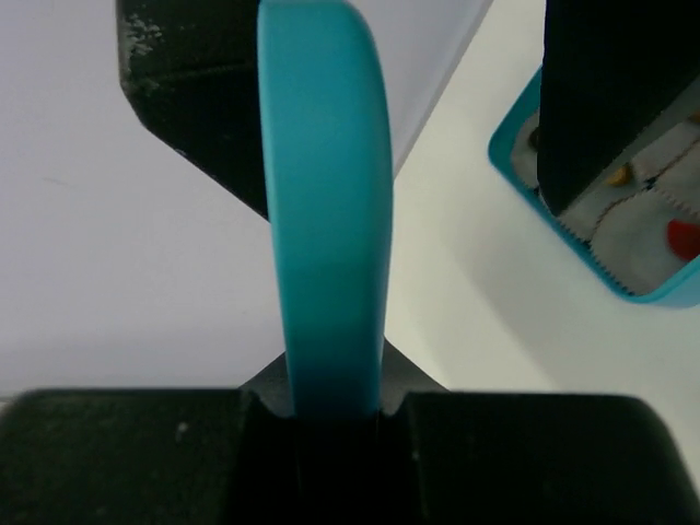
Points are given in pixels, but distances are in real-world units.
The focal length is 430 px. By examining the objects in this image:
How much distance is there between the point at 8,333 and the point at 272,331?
0.368 meters

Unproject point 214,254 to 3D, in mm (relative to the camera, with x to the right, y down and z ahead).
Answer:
(-188, -15, 593)

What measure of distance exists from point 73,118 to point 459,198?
40.4 centimetres

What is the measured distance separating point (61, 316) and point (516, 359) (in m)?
0.575

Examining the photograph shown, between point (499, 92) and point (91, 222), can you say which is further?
point (91, 222)

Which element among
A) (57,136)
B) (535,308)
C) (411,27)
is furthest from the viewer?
(411,27)

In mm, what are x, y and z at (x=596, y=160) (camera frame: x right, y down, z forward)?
(63, -27, 109)

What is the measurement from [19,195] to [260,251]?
11.16 inches

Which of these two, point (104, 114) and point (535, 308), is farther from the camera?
point (104, 114)

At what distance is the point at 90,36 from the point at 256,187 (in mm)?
419

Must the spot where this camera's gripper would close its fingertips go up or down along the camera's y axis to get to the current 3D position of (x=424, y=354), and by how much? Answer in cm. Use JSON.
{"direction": "down", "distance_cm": 8.2}

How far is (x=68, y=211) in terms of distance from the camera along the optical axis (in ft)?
1.592

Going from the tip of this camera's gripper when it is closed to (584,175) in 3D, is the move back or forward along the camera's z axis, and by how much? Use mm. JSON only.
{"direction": "back", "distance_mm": 32}

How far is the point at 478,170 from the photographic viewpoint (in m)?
0.443

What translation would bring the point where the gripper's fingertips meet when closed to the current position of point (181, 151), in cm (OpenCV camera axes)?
(-2.5, -3.7, -7.7)

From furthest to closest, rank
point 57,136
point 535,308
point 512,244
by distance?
point 57,136 > point 512,244 > point 535,308

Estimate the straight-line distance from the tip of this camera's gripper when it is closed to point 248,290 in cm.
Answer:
53.4

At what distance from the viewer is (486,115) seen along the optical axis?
17.41 inches

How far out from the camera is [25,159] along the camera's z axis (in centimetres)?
43.5

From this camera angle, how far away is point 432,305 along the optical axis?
47.8cm

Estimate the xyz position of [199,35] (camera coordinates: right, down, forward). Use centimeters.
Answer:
(-2.3, -3.5, 6.5)

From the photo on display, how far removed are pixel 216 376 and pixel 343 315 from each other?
30.83 inches

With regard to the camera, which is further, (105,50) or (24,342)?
(24,342)

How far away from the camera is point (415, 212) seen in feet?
1.717

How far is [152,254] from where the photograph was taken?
560mm

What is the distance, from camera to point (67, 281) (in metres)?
0.544

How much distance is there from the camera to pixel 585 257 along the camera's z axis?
290 mm
